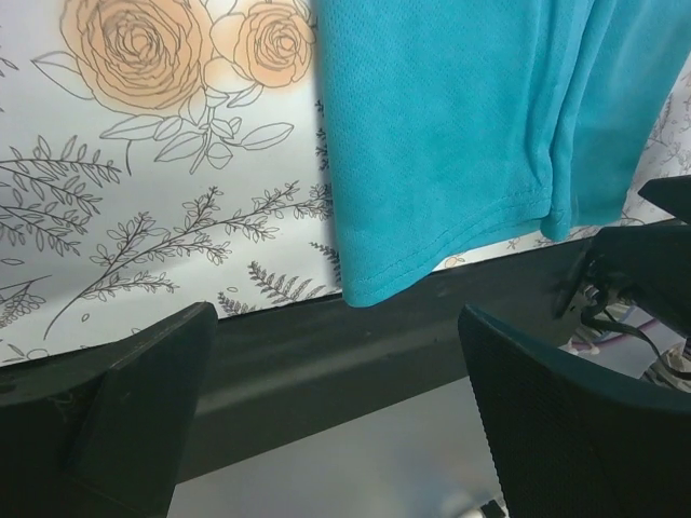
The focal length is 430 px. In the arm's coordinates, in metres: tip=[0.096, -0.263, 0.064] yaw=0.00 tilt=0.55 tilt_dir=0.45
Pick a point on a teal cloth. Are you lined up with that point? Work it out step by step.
Teal cloth: pixel (490, 121)
Spot straight below the gripper: (278, 242)
Offset right in the picture ≈ 0.107 m
Offset up in the picture ≈ 0.038 m
Picture right, in the arm's axes = (cos(yaw), sin(yaw)) = (cos(0.00), sin(0.00)) = (1.000, 0.000)
Picture up, in the arm's axes = (-sin(yaw), cos(yaw)) = (0.000, 1.000)
Move = offset right · picture right + offset up · picture up = 0.107 · (1.000, 0.000) + 0.038 · (0.000, 1.000) = (0.107, 0.038) m
Goal = tip + move = (0.096, -0.263) + (0.107, 0.038) = (0.203, -0.225) m
Distance to move = √(0.107² + 0.038²) = 0.114 m
Lined up (within 0.02 m)? 0.114 ≥ 0.02, so no
